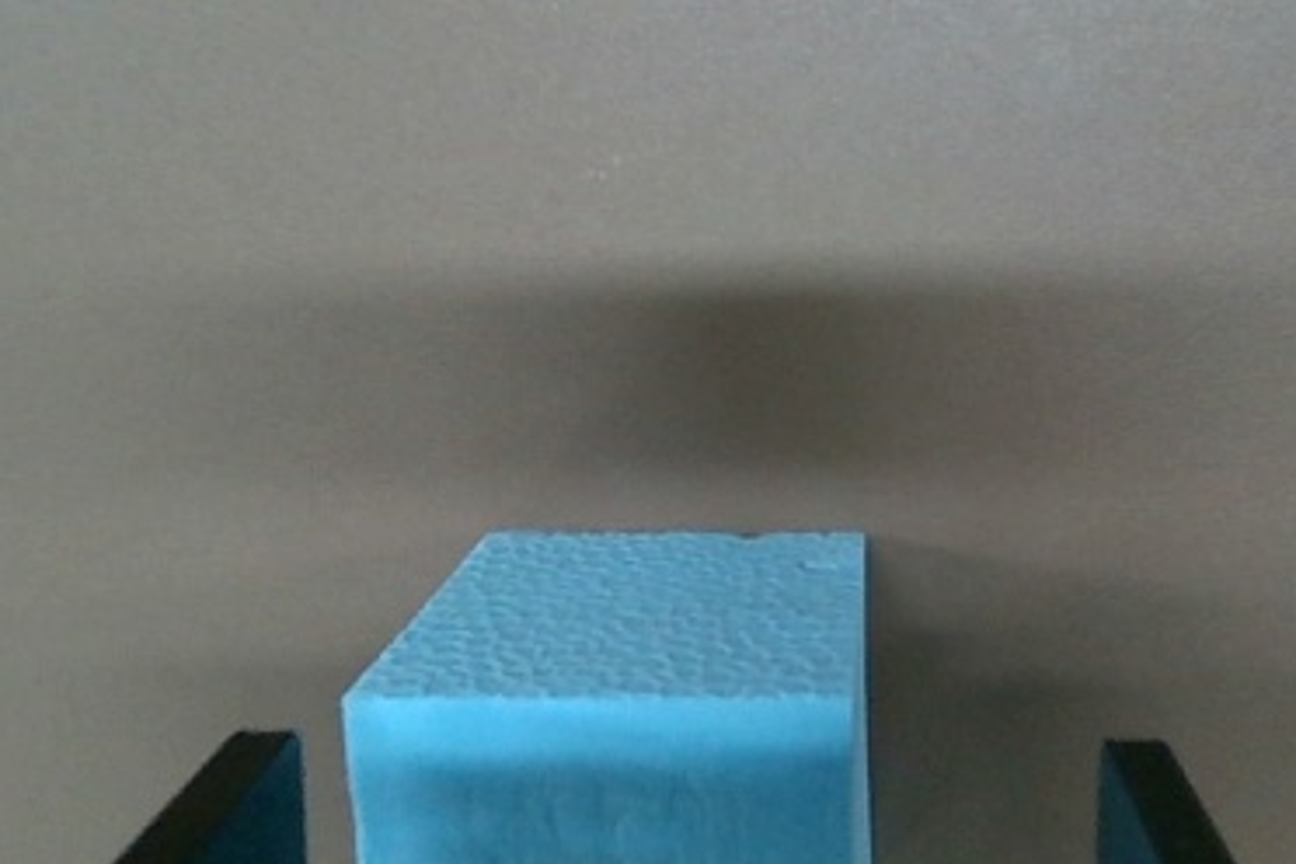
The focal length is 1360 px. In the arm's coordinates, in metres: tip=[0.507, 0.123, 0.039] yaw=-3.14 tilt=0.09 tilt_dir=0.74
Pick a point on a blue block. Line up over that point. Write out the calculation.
Blue block: pixel (607, 754)
Spot straight below the gripper: (706, 765)
Offset right in the image: about -0.007 m
Offset up in the image: about 0.014 m
Image right, in the arm's axes = (cos(yaw), sin(yaw)) = (cos(-3.14), sin(-3.14)) = (-1.000, -0.002)
Image up, in the arm's axes = (-sin(yaw), cos(yaw)) = (0.002, -1.000)
Move = offset right * image right + offset up * image up = -0.007 * (-1.000, -0.002) + 0.014 * (0.002, -1.000) = (0.007, -0.014) m
Target = tip + move = (0.507, 0.123) + (0.007, -0.014) = (0.514, 0.109) m
Length of the move = sqrt(0.007^2 + (-0.014)^2) = 0.016 m
Lined up before moving (within 0.02 m)? 0.016 < 0.02, so yes
